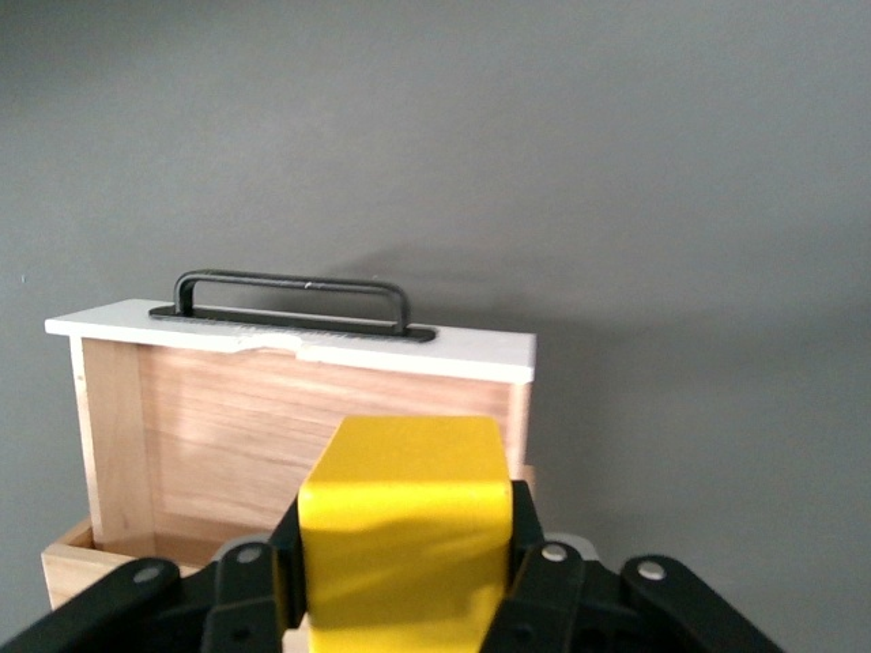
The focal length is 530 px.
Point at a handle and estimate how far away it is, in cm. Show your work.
Pixel: (183, 309)
Edge pixels: (175, 291), (409, 312)
Span in pixels = √((409 − 175)² + (312 − 291)²) = 235 px
True span ≈ 15.8 cm
Distance from the camera = focal length × true span / span in pixels = 530 × 15.8 / 235 = 35.6 cm
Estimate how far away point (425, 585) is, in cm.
12.1
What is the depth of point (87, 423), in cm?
37.5
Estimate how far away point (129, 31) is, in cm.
45.0
